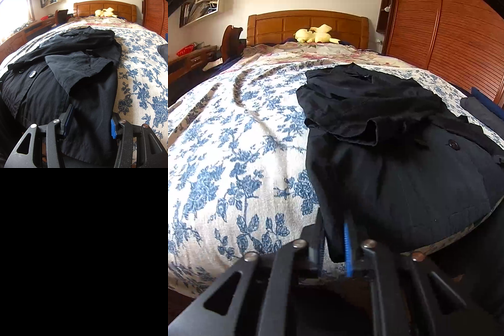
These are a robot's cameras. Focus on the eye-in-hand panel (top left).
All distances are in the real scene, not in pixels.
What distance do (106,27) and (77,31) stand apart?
0.302 metres

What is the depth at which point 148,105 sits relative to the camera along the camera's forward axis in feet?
0.349

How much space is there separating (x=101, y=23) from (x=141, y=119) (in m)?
1.239

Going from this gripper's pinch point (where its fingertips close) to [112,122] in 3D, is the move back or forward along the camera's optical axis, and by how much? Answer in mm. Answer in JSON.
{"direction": "back", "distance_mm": 46}

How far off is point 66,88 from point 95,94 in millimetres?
50

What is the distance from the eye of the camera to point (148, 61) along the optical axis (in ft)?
0.691

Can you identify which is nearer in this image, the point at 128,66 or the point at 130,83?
the point at 130,83

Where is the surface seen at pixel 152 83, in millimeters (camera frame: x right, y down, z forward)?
(164, -3, 139)

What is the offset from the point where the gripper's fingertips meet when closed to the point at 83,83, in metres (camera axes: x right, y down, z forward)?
(-0.010, -0.040, 0.011)

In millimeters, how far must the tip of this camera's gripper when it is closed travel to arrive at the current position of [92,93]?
24

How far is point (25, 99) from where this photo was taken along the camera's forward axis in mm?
148

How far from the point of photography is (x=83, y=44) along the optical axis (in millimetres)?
259

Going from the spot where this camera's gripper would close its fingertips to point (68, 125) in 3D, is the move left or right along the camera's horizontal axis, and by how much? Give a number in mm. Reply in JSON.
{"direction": "left", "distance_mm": 27}

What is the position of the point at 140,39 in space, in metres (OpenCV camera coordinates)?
(0.361, -0.297, 0.355)

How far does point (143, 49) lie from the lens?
27.2cm

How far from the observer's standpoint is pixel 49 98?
13.7 centimetres

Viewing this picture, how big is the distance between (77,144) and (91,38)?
309mm

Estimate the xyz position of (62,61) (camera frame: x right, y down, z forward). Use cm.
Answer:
(-5.7, -5.8, 19.5)

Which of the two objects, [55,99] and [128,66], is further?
[128,66]

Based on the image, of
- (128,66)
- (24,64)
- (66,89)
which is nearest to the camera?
(66,89)

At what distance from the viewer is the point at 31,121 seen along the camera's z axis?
116 millimetres

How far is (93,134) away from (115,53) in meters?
0.239

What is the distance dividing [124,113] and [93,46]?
0.239 metres

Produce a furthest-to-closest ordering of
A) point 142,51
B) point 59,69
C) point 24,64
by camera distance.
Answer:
point 142,51 → point 24,64 → point 59,69

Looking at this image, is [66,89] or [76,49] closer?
[66,89]

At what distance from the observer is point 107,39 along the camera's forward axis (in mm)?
264

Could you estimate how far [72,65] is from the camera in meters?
0.172
